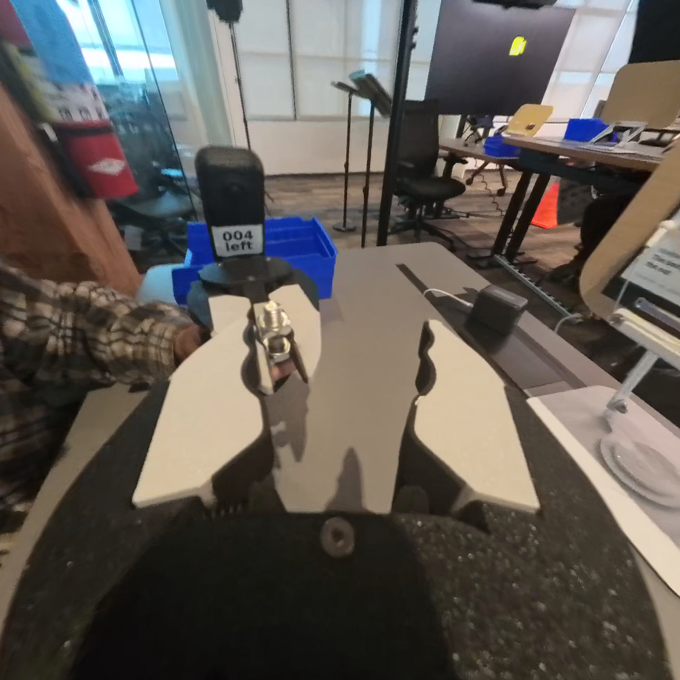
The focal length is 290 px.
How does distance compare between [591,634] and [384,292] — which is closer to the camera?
[591,634]

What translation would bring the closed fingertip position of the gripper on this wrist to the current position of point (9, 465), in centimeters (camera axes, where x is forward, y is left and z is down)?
(14.7, 33.7, 13.7)

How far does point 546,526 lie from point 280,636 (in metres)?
0.05

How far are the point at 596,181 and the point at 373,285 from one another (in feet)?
5.14

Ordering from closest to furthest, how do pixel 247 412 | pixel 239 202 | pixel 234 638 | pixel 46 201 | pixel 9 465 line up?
pixel 234 638 → pixel 247 412 → pixel 239 202 → pixel 9 465 → pixel 46 201

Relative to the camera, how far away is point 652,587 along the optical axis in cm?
25.1

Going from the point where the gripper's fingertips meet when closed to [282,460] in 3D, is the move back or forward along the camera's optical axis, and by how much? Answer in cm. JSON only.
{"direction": "forward", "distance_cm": 18.5}

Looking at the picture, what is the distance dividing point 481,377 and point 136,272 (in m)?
0.99

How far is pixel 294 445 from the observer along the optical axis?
343mm

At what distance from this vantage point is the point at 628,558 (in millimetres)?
51

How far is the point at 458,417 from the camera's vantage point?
77 mm

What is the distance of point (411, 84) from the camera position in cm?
430.0

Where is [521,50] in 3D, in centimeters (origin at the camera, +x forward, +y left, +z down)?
(327.0, -208.5, -332.3)

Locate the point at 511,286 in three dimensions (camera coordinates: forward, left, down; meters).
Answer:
(2.139, -1.289, -0.402)

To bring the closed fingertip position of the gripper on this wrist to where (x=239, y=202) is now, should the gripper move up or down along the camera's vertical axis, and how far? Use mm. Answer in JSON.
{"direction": "up", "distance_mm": 94}

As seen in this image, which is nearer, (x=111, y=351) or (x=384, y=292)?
(x=111, y=351)

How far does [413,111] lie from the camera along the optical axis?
229.6 cm

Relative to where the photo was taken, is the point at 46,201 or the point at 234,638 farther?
the point at 46,201

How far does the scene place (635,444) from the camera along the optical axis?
34.2cm

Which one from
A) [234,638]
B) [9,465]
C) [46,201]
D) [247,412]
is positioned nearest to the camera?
[234,638]

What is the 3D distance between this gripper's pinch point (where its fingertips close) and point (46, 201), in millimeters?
751

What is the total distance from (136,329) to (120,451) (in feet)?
1.12

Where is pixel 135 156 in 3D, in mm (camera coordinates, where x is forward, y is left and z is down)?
(2234, 1599, -1438)

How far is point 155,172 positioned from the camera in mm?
2315

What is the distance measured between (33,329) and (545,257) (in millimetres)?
3201

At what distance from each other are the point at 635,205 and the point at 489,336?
0.26m

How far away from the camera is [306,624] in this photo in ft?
0.13
